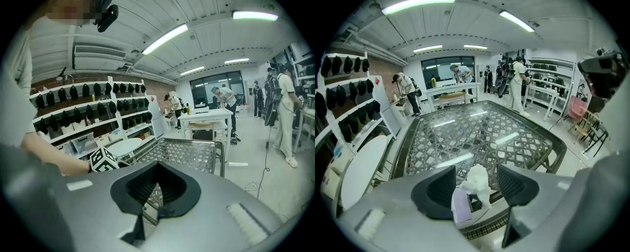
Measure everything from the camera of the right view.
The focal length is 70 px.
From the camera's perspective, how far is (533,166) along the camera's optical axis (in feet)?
0.547

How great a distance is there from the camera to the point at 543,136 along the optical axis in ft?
0.816

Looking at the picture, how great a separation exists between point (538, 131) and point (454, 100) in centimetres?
97.6

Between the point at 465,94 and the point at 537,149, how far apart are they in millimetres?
1003

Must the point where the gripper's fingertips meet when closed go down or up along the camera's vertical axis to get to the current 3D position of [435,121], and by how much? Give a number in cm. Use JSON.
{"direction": "up", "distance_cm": 9.7}

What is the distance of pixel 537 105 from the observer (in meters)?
2.345

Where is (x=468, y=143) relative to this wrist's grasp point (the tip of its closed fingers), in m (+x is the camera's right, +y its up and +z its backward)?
(-0.032, 0.000, -0.153)

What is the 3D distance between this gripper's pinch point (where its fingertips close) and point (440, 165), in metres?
0.149

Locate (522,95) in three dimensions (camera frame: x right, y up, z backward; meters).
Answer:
(1.576, 1.104, -2.111)

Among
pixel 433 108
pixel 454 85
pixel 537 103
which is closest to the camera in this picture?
pixel 433 108

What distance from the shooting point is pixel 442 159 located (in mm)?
212

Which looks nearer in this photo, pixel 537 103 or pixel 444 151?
pixel 444 151

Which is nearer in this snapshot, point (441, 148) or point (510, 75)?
point (441, 148)

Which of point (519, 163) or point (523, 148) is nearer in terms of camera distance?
point (519, 163)

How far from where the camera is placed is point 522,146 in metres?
0.231

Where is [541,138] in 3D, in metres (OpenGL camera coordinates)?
(0.269, -0.040, -0.243)

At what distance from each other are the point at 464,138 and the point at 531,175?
247 millimetres

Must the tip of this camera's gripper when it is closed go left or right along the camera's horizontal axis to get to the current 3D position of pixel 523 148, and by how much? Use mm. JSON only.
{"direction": "right", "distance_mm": 157}

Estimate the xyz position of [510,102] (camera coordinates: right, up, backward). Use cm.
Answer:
(104.2, 77.0, -199.3)

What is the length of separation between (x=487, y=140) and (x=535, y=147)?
17.9 cm

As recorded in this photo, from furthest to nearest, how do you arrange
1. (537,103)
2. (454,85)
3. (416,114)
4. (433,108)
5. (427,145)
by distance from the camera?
(537,103) → (416,114) → (454,85) → (433,108) → (427,145)

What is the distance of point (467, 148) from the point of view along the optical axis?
244 mm

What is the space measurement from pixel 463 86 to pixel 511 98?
5.122 feet

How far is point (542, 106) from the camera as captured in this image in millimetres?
2293

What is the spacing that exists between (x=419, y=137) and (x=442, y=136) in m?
0.119

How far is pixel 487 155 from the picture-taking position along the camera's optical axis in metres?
0.220

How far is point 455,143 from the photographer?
263mm
